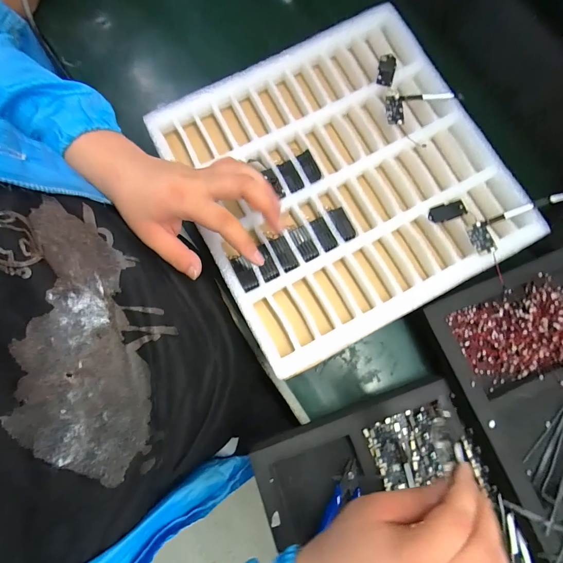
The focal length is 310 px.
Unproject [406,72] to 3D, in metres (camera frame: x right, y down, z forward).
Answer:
(0.156, -0.260, 0.385)

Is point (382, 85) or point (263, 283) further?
point (382, 85)

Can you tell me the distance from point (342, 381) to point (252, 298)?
17.7 cm

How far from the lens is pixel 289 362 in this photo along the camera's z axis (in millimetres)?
317

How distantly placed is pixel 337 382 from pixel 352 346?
0.167 feet

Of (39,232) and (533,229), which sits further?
(533,229)

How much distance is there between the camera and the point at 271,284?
0.334 meters

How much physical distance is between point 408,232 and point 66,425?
35.0 centimetres

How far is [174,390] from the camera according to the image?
0.280 m

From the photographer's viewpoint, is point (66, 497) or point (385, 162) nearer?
point (66, 497)

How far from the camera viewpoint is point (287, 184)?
355 millimetres

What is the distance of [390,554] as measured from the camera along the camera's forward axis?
0.716 ft

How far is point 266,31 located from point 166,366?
77.4 centimetres

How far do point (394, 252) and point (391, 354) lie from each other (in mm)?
147

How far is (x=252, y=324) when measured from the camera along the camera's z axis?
0.319 meters

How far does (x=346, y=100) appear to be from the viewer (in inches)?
14.81

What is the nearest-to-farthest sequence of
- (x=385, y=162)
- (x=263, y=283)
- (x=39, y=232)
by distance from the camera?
(x=39, y=232)
(x=263, y=283)
(x=385, y=162)

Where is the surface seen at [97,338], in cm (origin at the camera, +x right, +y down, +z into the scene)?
(-13.4, 4.2, 22.6)

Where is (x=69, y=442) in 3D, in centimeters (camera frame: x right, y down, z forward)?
(-12.9, 9.8, 18.8)

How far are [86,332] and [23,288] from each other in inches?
1.91

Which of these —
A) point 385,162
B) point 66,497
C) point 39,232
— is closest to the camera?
point 66,497

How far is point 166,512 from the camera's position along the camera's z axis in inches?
11.40

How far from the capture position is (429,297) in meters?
0.328
